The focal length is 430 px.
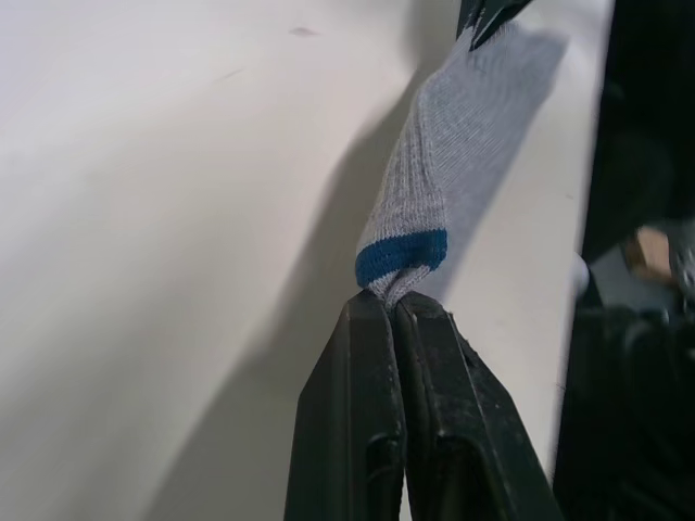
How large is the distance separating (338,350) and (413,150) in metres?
0.062

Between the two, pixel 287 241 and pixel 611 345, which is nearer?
pixel 287 241

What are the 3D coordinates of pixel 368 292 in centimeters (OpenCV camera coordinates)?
(0.4, 0.7, 8.6)

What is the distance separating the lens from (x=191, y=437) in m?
0.104

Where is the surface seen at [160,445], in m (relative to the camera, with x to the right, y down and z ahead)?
(-0.045, 0.046, 0.101)

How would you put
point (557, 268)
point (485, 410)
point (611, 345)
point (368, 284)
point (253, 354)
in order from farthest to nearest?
point (611, 345) > point (557, 268) > point (253, 354) > point (368, 284) > point (485, 410)

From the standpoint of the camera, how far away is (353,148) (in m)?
0.173

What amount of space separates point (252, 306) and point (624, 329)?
0.263 meters

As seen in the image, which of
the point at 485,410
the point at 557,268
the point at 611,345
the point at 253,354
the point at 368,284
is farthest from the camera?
the point at 611,345

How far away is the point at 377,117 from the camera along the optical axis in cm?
18.6

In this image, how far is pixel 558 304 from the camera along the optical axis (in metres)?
0.184

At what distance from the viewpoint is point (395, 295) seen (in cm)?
8.6

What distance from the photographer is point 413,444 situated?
0.205 feet

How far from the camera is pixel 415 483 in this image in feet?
0.205

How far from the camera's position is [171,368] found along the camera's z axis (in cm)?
11.1

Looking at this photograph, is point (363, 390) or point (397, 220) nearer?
point (363, 390)

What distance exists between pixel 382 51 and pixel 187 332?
170mm

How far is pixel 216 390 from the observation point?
0.367ft

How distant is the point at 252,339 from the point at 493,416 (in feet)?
0.257

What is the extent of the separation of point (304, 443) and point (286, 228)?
0.095m

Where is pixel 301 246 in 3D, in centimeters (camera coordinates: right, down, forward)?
(-1.6, -0.3, 14.4)

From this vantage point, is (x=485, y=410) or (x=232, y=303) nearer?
(x=485, y=410)
